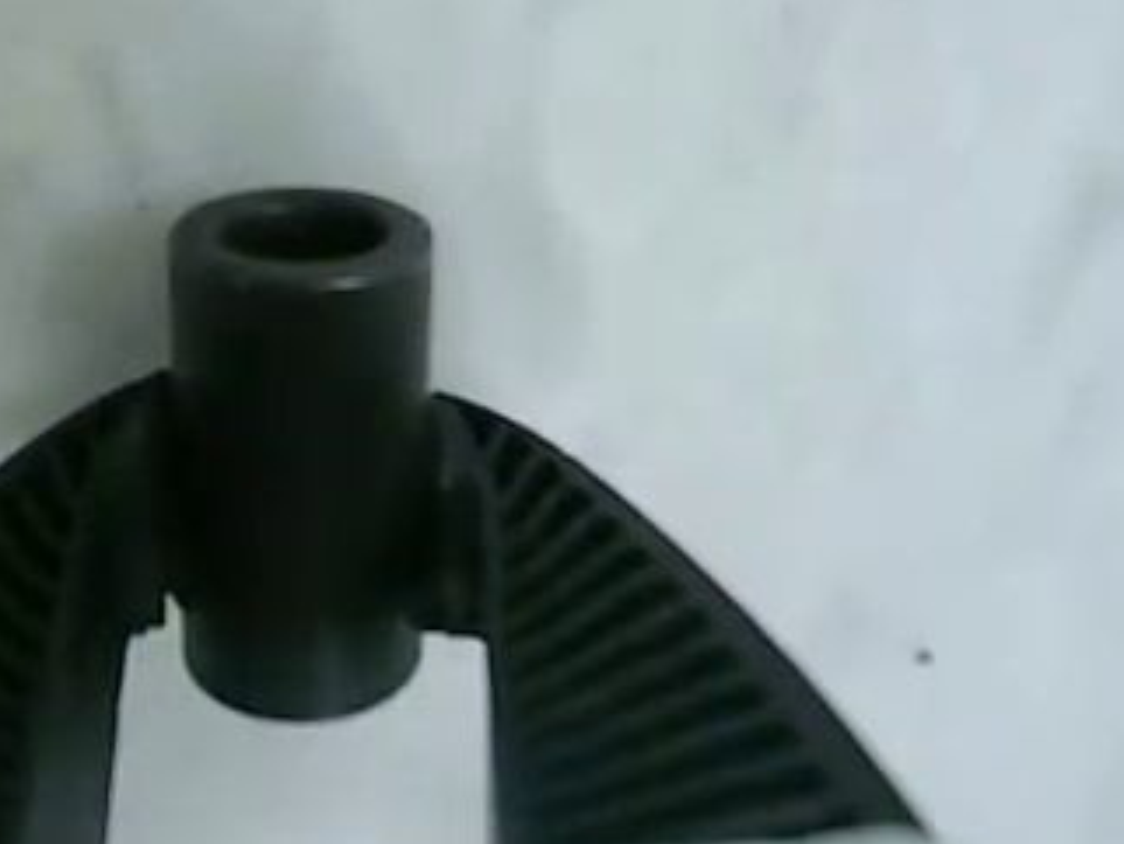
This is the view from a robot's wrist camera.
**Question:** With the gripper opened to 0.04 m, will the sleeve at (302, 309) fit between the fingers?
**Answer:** yes

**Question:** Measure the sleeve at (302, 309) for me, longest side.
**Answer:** It comes to about 4.3 cm.

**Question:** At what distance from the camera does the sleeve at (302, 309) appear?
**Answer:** Its depth is about 11.7 cm.

